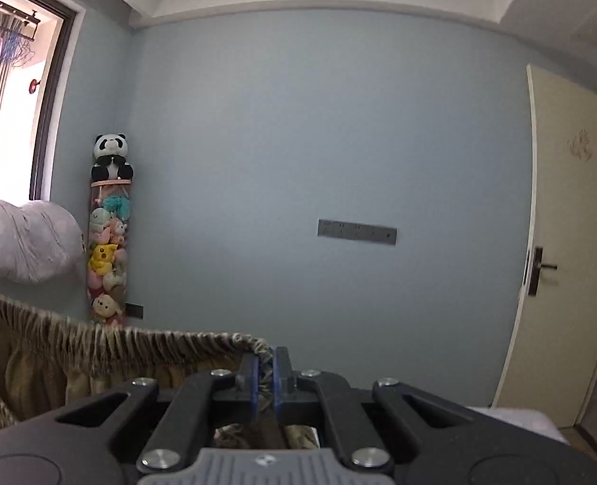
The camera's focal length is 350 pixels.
How far does pixel (501, 125) lie from the point of view of this shot? Report lengths in feet. Reply in plain English.
=> Maybe 6.0 feet.
What's the distance to pixel (22, 34) from the camera position? Report lengths in feet. Reply in plain English.
=> It's 6.3 feet away.
What's the spatial distance between pixel (208, 12) and pixel (423, 367)? Report lengths in feet. Reply in plain English.
=> Looks like 8.9 feet.
At what distance from the camera does pixel (423, 367) appear? Report lengths in feet. Reply in plain English.
=> I'd estimate 6.2 feet.
If I drew a straight line from pixel (274, 228) to pixel (22, 34), how long would it be? Report lengths in feet. Reply in plain English.
=> Straight line: 8.8 feet.
Range to pixel (274, 228)? Report lengths in feet. Reply in plain English.
=> Estimated at 6.7 feet.
I want to know how far pixel (478, 259) is from the camera. Report lengths in feet. Reply in plain English.
=> Somewhere near 6.1 feet.
Find the depth of pixel (208, 12). Report lengths in feet. Reply in plain English.
=> It's 7.0 feet away.
